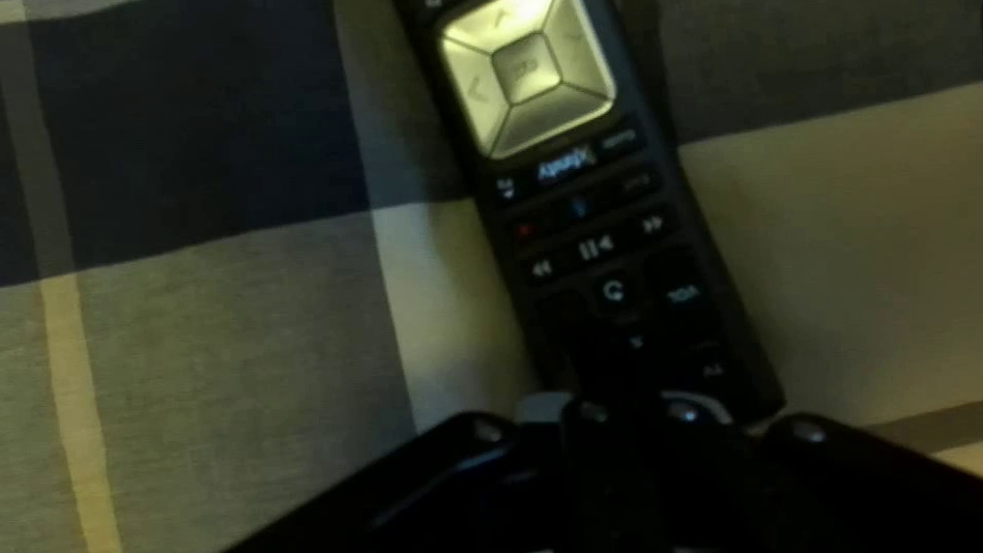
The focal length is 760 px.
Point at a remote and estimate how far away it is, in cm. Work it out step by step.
Location: (617, 282)
Edge pixels: (479, 210), (666, 130)
Span in the image = √((666 - 479)² + (210 - 130)²) = 203 px
Real span ≈ 4.5 cm
Distance from the camera = focal length · real span / span in the image = 760 · 4.5 / 203 = 16.8 cm
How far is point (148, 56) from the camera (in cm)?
18.5
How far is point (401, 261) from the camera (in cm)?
18.3
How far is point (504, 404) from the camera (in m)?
0.182
